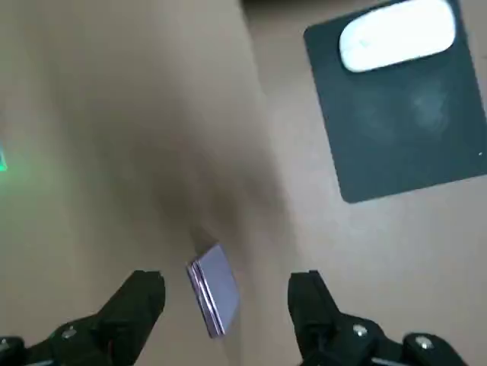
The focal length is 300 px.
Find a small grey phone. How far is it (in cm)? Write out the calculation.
Location: (214, 290)
Edge pixels: (203, 254), (229, 328)
Span in pixels = sqrt((229 - 203)^2 + (328 - 254)^2) = 78 px
Physical span ≈ 7.7 cm
Distance from the camera = focal length * physical span / span in pixels = 300 * 7.7 / 78 = 29.6 cm
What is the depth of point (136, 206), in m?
0.376
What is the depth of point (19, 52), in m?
0.393
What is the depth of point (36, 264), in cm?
40.2
